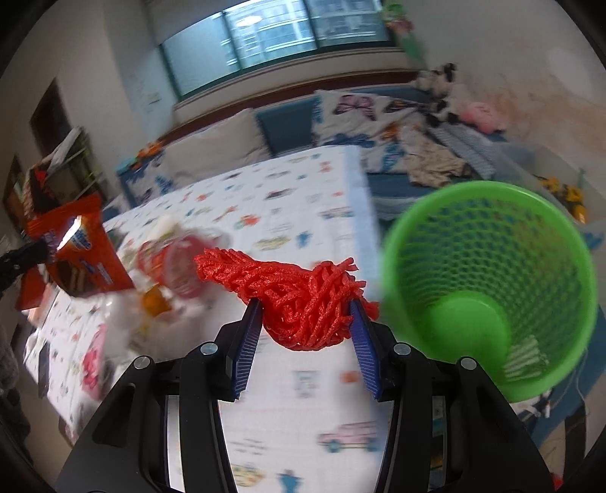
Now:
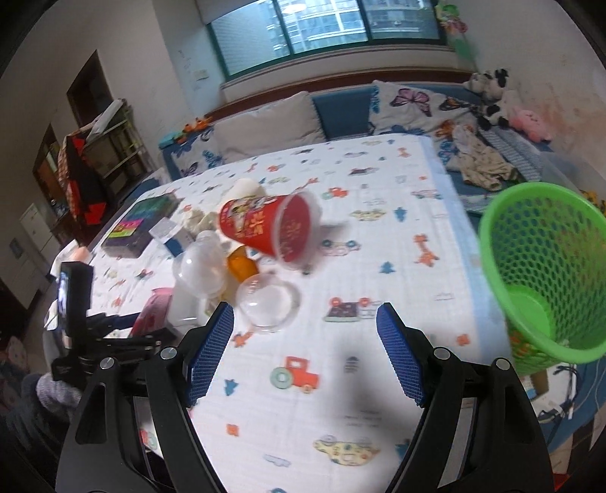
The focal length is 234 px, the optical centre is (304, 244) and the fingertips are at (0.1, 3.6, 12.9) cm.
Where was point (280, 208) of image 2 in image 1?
[171, 251]
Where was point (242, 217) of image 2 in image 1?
[149, 259]
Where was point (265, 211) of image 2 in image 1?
[163, 254]
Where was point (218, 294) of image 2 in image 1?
[139, 329]
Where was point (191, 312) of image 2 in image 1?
[117, 346]
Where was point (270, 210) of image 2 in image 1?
[166, 253]
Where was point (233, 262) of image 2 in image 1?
[147, 301]
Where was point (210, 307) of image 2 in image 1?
[132, 342]
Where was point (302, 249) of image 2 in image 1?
[205, 284]
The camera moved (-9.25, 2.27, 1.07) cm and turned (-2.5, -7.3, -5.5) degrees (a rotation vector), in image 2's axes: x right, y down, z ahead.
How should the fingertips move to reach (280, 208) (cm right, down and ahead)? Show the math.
Match in image 1: (171, 251)
Lens distortion: too large to triangulate
Depth ≈ 23.7 cm
Right of the camera = (x - centre x) * depth / focal length = (280 - 304) * 23.7 / 234 = -2.4 cm
Down from the camera = (y - centre y) * depth / focal length = (208 - 244) * 23.7 / 234 = -3.6 cm
From the fingertips = (right, down, depth) - fingertips = (-2.4, -3.6, 23.7) - (0.1, 3.6, 12.9) = (-2.5, -7.2, 10.8) cm
Between the fingers? no
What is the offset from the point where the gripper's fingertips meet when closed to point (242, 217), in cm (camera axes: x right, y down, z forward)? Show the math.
Match in image 1: (149, 259)
Lens distortion: too large to triangulate
Depth ≈ 26.2 cm
Right of the camera ≈ -7.1 cm
Down from the camera ≈ -3.2 cm
From the fingertips = (right, down, depth) - fingertips = (-7.1, -3.2, 26.2) - (0.1, 3.6, 12.9) = (-7.2, -6.8, 13.3) cm
Between the fingers? no
